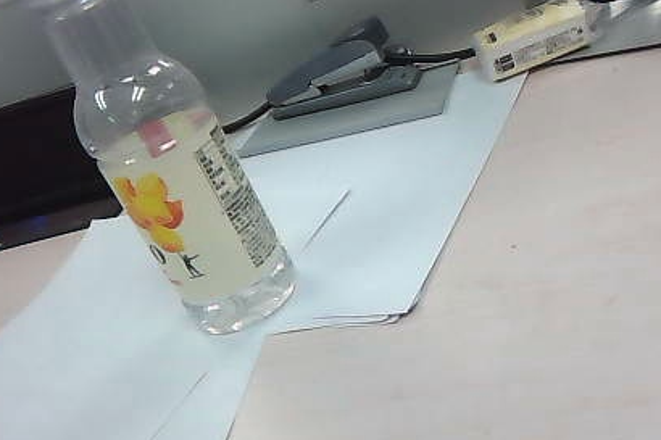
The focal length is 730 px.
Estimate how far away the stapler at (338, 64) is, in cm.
59.3
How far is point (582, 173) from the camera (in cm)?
41.3
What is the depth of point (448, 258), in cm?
39.0
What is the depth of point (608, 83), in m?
0.492
